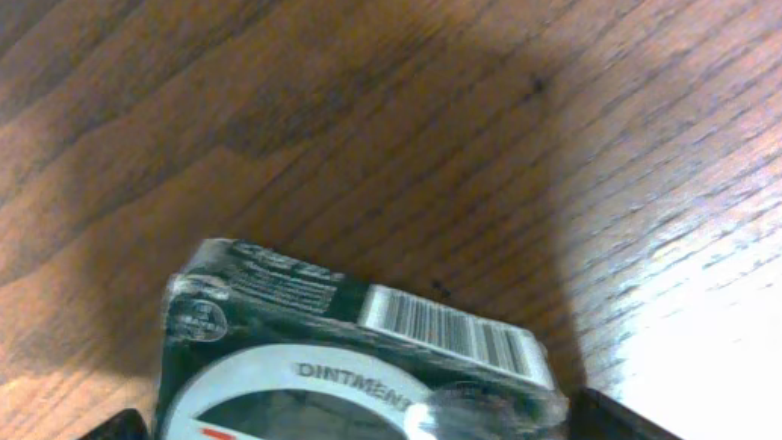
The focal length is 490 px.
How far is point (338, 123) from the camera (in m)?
0.09
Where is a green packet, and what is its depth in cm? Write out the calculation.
Position in the image: (362, 404)
Edge pixels: (159, 387), (564, 413)
Span in pixels = sqrt((564 - 159)^2 + (413 - 387)^2) = 406 px
Physical span: about 6.6 cm
Distance = focal length * physical span / span in pixels = 490 * 6.6 / 406 = 8.0 cm
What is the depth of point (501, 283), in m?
0.09
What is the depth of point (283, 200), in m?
0.09
